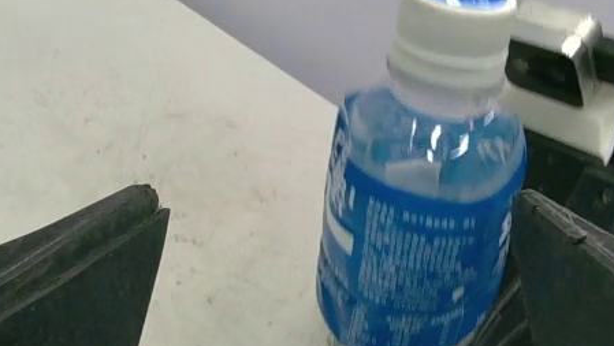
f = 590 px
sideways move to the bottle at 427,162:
Right 1.0 inches
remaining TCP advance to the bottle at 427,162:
0.5 inches
